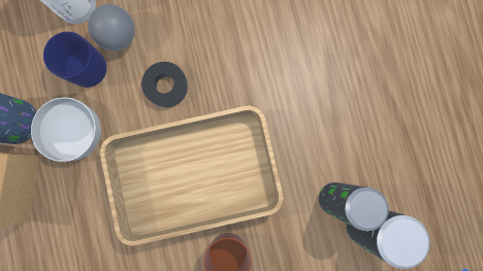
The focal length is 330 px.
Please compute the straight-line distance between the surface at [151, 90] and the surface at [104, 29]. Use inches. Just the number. 4.3
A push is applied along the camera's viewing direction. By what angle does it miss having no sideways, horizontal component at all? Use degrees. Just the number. 5
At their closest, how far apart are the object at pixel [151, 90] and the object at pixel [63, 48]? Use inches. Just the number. 2.6
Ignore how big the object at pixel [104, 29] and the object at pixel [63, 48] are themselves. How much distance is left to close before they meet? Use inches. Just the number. 0.3
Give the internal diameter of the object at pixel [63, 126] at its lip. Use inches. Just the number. 3.8
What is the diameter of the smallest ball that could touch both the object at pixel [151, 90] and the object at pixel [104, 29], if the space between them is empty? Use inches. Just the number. 1.9
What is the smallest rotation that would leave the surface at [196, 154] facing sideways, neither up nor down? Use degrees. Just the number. 90
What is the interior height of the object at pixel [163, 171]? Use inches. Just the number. 1.7
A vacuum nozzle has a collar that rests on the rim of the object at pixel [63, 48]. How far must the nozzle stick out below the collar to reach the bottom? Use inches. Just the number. 2.4
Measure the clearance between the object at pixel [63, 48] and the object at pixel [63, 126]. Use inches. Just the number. 0.9
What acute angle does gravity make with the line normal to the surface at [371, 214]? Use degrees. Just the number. 0
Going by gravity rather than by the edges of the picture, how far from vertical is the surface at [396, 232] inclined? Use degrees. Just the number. 90
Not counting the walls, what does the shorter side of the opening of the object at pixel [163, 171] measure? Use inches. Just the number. 6.0
